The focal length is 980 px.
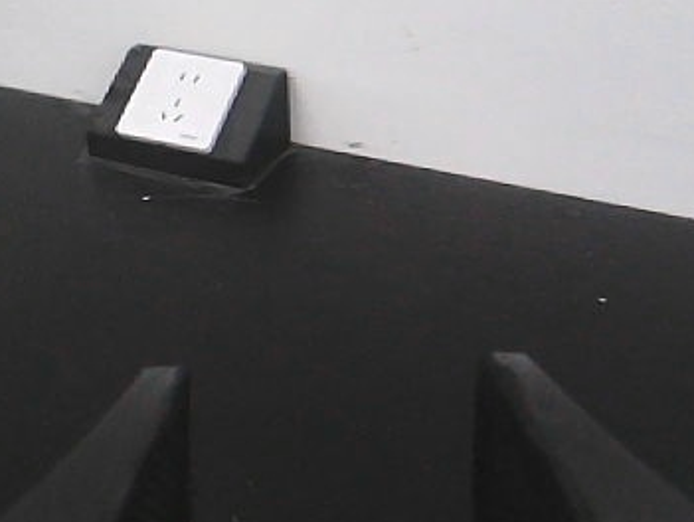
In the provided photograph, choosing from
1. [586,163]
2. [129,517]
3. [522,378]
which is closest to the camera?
[129,517]

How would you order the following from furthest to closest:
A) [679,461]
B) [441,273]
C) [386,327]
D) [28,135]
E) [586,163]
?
[28,135]
[586,163]
[441,273]
[386,327]
[679,461]

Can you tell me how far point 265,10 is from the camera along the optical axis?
775 millimetres

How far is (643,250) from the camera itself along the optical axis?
69.9 cm

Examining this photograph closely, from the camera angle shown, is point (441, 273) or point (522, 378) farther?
point (441, 273)

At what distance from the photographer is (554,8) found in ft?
2.254

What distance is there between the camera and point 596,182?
75.1 cm

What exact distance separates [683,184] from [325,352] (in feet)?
1.010

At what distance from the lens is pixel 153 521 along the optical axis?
9.9cm

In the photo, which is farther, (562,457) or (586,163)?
(586,163)

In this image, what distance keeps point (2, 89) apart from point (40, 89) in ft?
0.128

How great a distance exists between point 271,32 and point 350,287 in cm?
24.7

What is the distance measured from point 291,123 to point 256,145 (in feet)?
0.214

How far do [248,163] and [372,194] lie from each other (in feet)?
0.330

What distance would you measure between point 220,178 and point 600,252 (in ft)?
0.960

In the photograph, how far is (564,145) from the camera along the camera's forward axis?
743 millimetres

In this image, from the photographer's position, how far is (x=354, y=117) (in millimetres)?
798

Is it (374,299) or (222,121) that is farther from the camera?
(222,121)

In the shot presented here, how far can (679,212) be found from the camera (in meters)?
0.739

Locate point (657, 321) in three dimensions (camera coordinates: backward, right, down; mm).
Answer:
(-635, 198, 38)

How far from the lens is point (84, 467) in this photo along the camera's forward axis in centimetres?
9.3

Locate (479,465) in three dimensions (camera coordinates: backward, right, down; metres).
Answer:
(-0.119, 0.016, 0.024)

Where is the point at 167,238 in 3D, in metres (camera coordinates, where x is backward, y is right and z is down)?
(-0.710, -0.131, -0.017)
